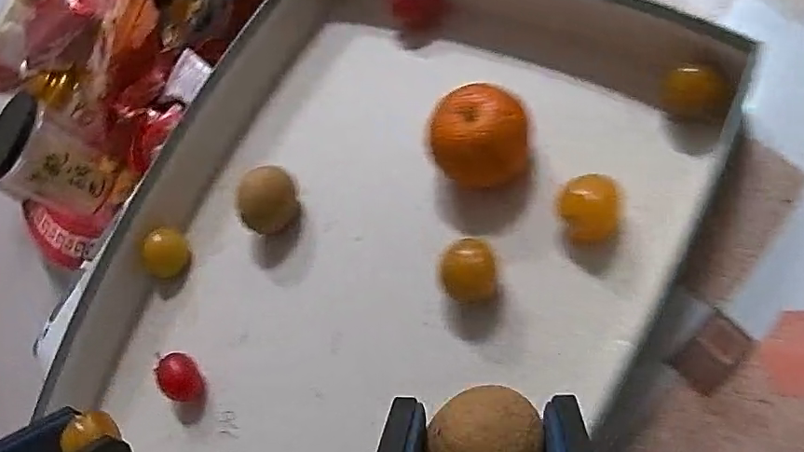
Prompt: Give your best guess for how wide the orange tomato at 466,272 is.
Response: 0.7 in

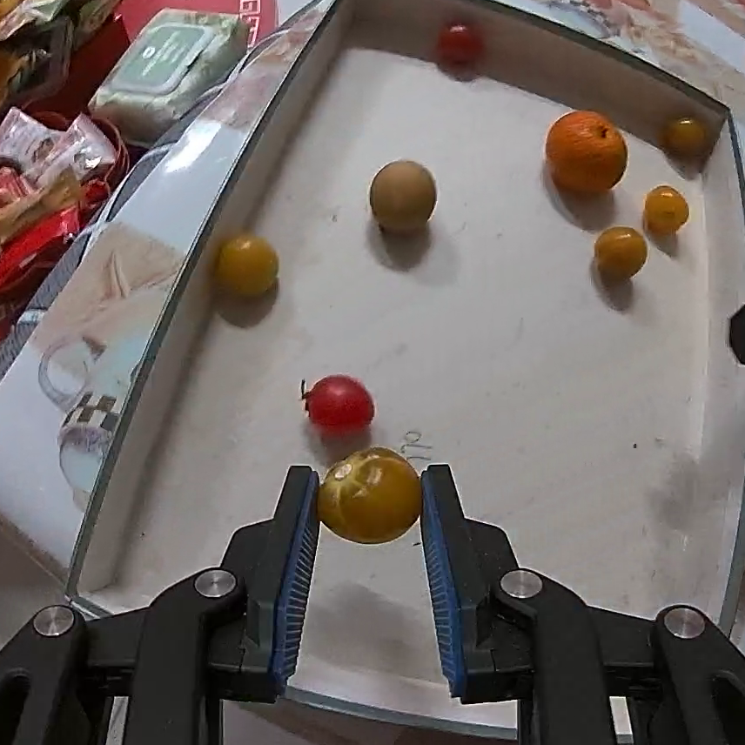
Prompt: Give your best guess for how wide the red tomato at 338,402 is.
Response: 0.8 in

